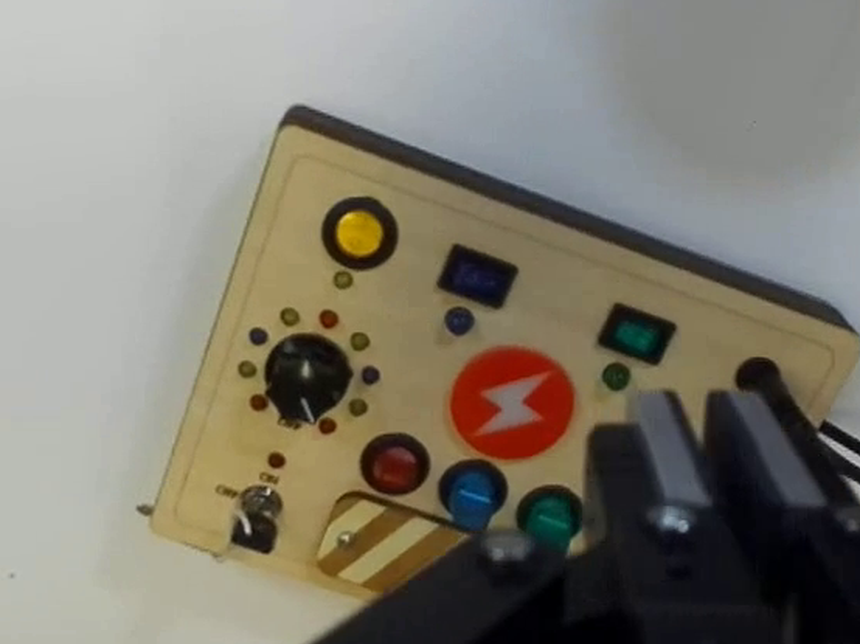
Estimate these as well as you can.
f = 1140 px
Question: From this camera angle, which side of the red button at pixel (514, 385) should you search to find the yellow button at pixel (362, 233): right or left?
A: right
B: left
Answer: B

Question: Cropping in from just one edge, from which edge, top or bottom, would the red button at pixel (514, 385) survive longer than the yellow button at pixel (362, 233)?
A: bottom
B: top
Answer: B

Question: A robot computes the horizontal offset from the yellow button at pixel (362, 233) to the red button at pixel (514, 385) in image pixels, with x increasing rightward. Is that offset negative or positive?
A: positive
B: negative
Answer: A

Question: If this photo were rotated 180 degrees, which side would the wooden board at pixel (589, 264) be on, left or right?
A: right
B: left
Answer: B

